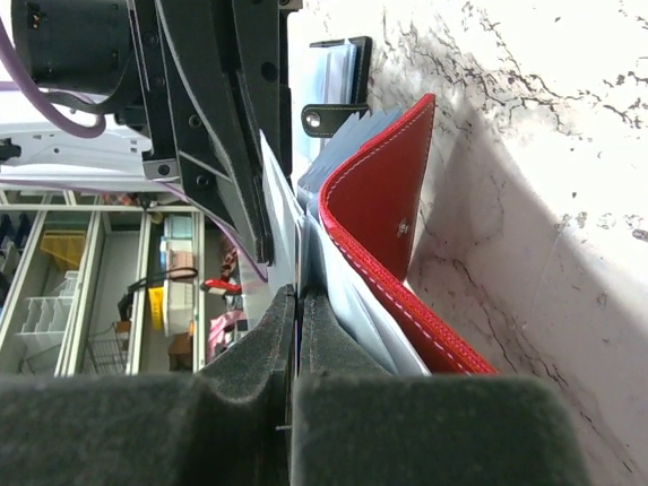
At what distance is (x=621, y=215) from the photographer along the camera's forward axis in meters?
0.117

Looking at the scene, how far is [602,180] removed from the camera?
122mm

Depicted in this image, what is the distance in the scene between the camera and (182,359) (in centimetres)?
251.3

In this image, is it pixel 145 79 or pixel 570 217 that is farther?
pixel 145 79

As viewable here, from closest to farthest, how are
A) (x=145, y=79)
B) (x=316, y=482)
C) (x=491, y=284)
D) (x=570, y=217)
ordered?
(x=316, y=482), (x=570, y=217), (x=491, y=284), (x=145, y=79)

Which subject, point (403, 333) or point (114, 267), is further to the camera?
point (114, 267)

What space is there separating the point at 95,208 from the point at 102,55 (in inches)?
109.77

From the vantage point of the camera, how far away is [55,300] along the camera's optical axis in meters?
2.416

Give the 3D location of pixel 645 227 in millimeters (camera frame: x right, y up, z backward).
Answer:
(81, 4, -110)

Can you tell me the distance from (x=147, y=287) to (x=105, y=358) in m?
0.432

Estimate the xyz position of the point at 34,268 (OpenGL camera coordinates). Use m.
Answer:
(-1.670, -0.147, -2.532)

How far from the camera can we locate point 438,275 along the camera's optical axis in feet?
0.685

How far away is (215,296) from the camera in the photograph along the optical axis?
8.906 ft

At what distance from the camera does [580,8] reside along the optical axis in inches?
5.00

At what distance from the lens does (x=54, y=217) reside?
108.55 inches

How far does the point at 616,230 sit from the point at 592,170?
1.9 cm

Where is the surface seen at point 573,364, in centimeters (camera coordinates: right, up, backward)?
(7.5, -3.7, -13.3)

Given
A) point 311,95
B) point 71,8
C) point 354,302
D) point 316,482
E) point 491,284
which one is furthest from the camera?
point 311,95

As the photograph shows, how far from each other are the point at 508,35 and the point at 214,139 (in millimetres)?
118

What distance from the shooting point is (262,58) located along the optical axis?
18.8cm

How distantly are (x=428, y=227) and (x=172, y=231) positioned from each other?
2875mm

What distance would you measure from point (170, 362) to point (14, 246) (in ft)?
4.088

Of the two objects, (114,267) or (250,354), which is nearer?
(250,354)
